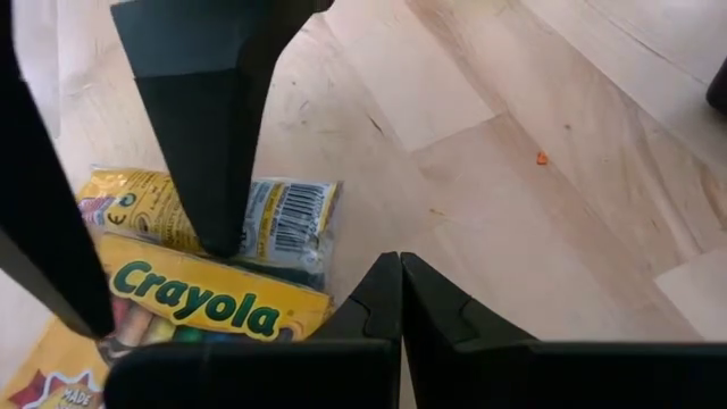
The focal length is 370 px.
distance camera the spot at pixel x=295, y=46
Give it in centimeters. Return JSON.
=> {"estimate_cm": 18.6}
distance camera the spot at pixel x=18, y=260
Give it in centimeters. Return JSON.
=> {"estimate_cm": 6.5}
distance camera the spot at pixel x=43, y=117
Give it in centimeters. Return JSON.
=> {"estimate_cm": 18.4}
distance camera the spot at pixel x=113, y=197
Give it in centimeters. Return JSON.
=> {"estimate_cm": 11.7}
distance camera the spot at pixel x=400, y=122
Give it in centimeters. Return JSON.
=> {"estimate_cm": 15.4}
